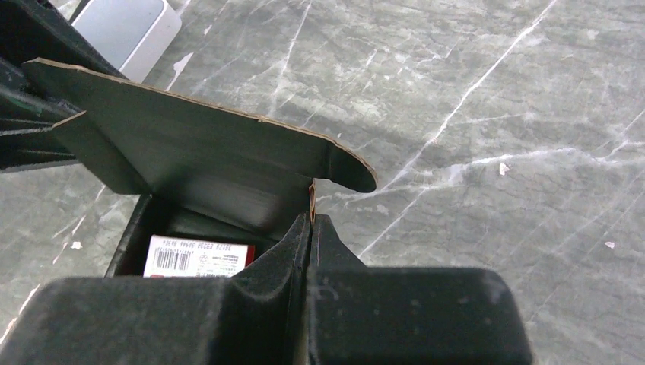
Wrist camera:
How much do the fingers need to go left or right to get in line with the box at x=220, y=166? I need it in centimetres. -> left by 4.6
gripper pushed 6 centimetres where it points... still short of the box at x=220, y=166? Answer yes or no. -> No
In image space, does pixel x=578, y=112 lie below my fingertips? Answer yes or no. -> No
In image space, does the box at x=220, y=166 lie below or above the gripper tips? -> Above
